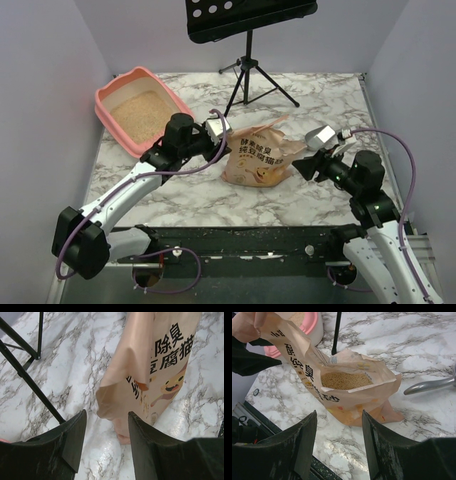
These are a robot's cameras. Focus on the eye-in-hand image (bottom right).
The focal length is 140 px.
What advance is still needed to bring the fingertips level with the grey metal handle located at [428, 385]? 108mm
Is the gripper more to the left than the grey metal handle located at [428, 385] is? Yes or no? Yes
